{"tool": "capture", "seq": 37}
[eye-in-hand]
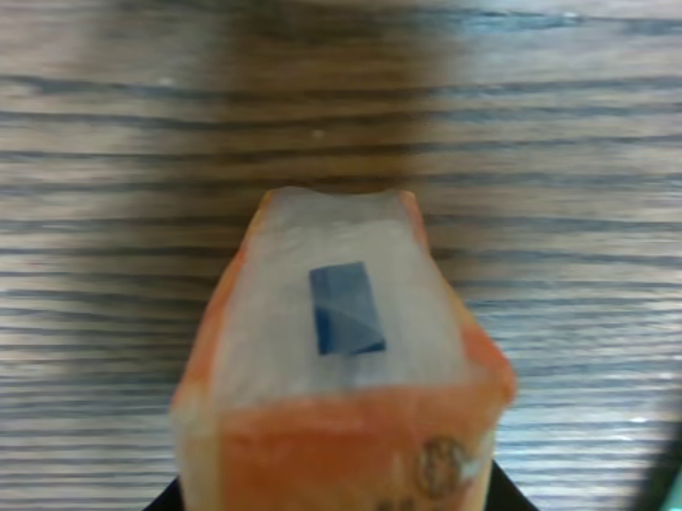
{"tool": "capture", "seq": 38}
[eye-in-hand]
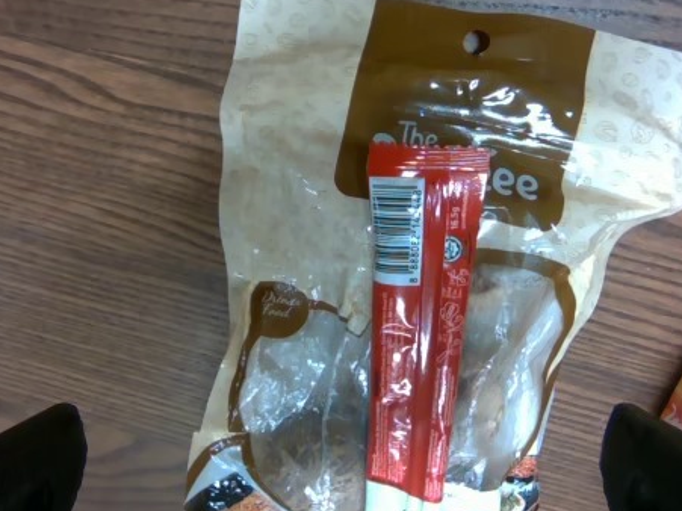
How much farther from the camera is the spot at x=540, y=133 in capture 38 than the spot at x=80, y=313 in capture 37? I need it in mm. 62 mm
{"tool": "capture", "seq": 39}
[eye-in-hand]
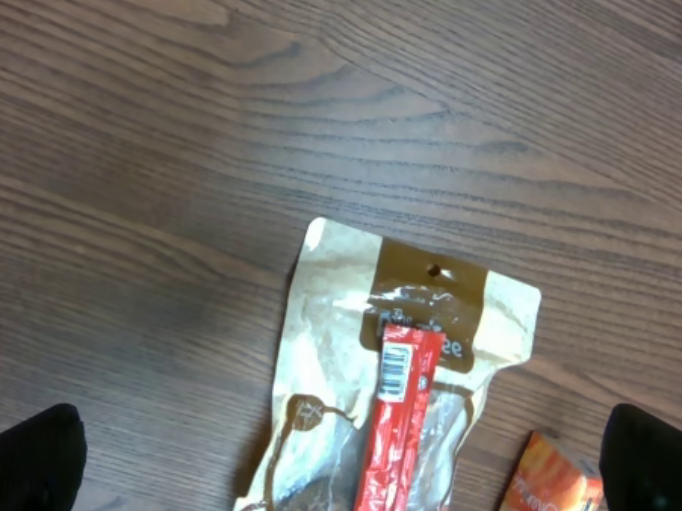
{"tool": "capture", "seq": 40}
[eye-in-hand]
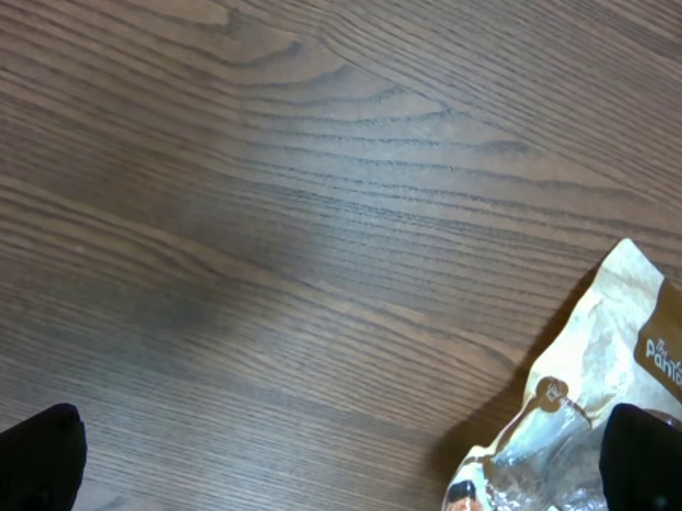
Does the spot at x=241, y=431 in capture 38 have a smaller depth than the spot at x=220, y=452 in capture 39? yes
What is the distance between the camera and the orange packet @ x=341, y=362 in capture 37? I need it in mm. 54 mm
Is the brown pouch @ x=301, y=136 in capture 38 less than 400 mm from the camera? yes
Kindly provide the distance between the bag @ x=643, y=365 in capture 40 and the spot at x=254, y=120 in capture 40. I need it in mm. 303 mm
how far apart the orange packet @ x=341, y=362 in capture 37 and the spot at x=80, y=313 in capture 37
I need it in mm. 57 mm
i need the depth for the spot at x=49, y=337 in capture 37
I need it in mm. 89 mm
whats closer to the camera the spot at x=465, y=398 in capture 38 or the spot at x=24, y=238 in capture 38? the spot at x=465, y=398 in capture 38
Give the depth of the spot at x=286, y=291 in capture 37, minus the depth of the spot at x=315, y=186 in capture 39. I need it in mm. -217 mm
